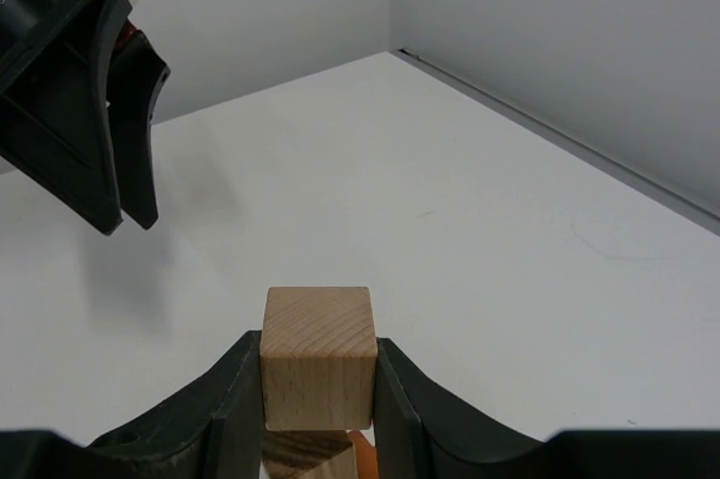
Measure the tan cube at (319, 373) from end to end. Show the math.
True size ≈ 4.0 cm
Edge pixels: (319, 288), (319, 429)
Apparent size = 429 - 288 = 141 px
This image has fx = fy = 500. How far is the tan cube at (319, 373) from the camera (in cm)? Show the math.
Depth = focal length * true size / apparent size = 500 * 4.0 / 141 = 14.2 cm
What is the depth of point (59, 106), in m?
0.246
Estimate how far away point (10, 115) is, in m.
0.243
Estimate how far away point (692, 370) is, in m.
0.319
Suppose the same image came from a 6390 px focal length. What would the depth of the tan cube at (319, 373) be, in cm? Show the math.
Depth = focal length * true size / apparent size = 6390 * 4.0 / 141 = 181.3 cm
